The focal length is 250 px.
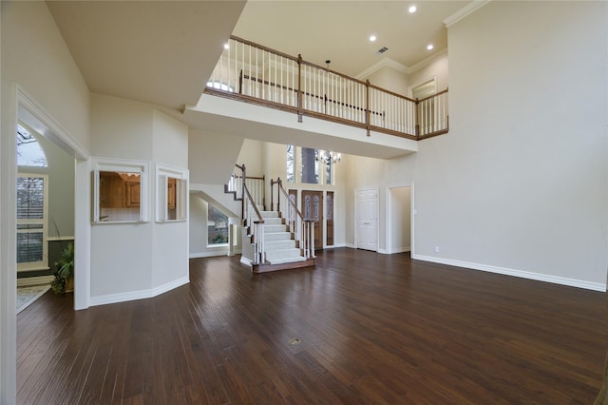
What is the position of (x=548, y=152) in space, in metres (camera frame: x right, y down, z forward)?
(4.47, -0.91, 4.56)

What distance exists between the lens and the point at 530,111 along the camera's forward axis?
4.80 meters

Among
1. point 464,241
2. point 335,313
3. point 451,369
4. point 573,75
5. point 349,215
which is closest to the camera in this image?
point 451,369

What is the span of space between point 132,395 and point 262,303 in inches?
74.0

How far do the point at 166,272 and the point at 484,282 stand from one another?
18.3ft

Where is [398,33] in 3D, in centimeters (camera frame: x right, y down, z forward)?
(255, -455, 674)

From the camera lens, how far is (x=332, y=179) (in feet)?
30.3

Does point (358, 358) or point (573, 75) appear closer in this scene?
point (358, 358)

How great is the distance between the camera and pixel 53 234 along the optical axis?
15.7ft

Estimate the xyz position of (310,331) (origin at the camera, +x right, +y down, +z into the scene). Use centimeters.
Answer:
(7, 141, 274)

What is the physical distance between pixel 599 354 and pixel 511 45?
5587mm

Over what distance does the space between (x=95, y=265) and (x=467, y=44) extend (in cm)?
848

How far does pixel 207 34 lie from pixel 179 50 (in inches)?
18.1

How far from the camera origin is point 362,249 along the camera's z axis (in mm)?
8531

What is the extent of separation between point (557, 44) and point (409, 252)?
19.0ft

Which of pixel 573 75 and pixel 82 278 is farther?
pixel 573 75

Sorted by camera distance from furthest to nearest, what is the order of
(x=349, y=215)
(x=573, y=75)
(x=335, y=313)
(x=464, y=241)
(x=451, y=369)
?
(x=349, y=215)
(x=464, y=241)
(x=573, y=75)
(x=335, y=313)
(x=451, y=369)

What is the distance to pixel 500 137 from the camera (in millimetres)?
5207

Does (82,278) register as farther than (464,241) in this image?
No

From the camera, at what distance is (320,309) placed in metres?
3.36

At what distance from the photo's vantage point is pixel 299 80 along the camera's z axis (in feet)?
16.0

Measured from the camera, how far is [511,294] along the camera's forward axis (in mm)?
3949

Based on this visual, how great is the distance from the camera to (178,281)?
4.32 m
